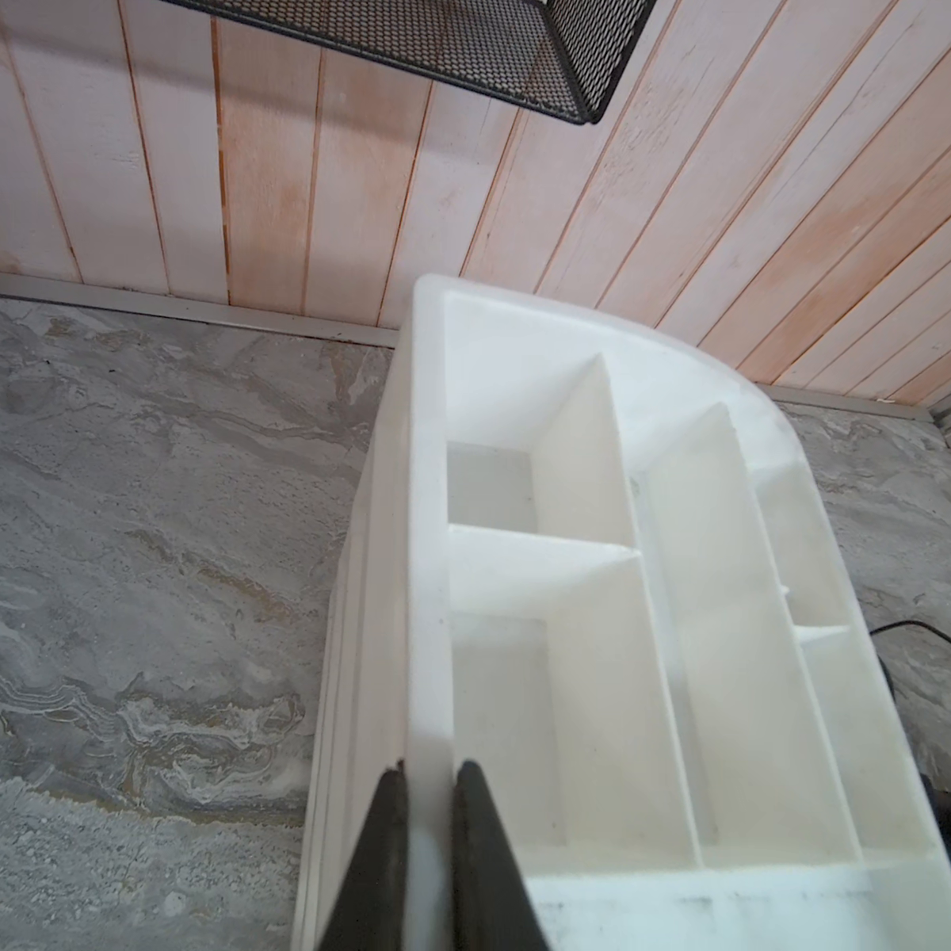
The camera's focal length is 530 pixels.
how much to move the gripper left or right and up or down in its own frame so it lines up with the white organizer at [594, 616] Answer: Right: 0.052 metres, down: 0.022 metres
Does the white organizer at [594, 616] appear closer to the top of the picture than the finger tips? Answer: Yes
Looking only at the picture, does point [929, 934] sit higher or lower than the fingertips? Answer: Lower
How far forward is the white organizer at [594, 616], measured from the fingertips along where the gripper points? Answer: 0.070 metres
